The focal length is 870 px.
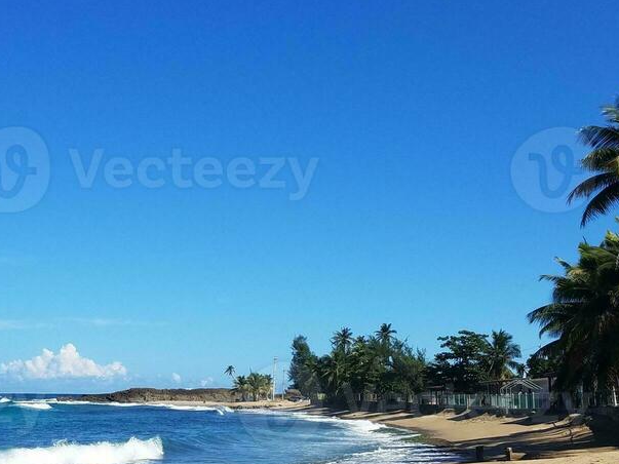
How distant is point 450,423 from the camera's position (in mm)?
60279

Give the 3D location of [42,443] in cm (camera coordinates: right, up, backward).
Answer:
(-1419, -1123, -4583)

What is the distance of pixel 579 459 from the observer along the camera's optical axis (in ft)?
82.2

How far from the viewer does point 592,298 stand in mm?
33612

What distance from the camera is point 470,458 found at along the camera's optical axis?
3270 cm

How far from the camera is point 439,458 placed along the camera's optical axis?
3382 cm

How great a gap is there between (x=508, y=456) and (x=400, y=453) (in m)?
9.92

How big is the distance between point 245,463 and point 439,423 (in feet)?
99.0

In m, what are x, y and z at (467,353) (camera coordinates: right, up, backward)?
(13.28, -10.25, -74.64)

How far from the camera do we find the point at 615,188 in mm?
28328

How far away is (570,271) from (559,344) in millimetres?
3491

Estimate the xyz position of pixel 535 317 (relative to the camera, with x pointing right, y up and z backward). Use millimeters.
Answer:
(12002, -4551, -47241)

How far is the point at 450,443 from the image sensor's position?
4337 cm

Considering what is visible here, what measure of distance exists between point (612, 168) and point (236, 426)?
174 ft

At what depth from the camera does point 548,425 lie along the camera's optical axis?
47.8 m

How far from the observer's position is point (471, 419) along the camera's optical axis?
60596mm
